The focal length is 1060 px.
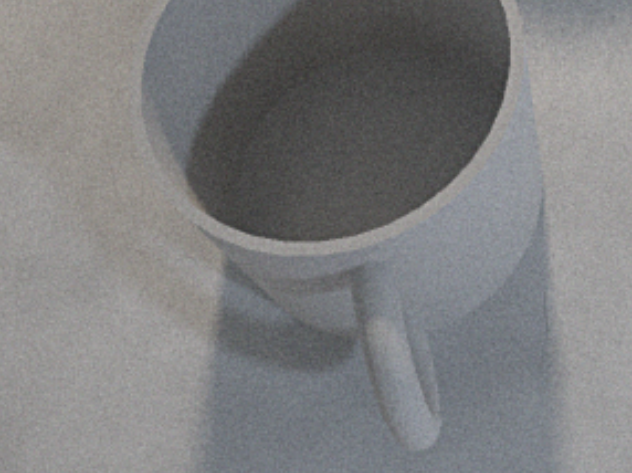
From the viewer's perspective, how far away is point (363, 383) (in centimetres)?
29.2

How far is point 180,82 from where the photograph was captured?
269 mm

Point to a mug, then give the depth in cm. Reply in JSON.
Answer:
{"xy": [348, 124], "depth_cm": 31.3}

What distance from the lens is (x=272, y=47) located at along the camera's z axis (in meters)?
0.30

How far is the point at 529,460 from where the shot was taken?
0.27 metres

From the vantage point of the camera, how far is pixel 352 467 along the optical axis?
285mm

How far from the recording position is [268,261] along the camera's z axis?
23.4cm
